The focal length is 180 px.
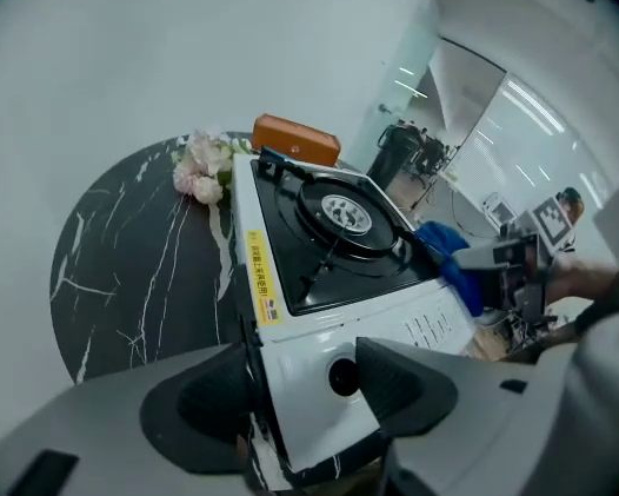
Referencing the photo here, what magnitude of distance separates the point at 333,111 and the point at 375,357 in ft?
5.76

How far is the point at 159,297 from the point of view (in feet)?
0.49

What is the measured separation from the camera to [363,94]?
135.3 centimetres

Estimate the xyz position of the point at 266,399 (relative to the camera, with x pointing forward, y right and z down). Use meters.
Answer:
(0.077, -0.022, 0.083)

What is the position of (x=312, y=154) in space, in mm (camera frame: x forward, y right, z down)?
(472, 10, -265)

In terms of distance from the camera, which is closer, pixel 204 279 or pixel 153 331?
pixel 153 331

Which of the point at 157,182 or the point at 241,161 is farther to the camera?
the point at 157,182

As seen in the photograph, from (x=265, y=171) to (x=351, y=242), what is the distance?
0.14 metres

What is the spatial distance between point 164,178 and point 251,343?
1.120ft

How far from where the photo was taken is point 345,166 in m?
0.60

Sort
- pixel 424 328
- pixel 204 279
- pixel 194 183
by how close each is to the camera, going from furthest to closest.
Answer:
pixel 194 183, pixel 204 279, pixel 424 328

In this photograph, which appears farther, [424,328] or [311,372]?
[424,328]

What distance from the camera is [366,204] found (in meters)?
0.25

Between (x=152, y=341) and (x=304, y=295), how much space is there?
0.15 metres

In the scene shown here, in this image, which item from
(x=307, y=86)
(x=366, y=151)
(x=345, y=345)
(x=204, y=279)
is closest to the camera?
(x=345, y=345)

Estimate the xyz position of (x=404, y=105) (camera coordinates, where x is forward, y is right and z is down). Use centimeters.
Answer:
(181.0, 124.7, -184.3)

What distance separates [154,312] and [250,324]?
122 mm

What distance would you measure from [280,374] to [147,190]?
13.54 inches

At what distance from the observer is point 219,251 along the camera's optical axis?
21.4cm

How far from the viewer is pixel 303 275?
142mm

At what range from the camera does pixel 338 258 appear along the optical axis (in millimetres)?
160

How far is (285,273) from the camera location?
0.442ft

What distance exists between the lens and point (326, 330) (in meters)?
0.11
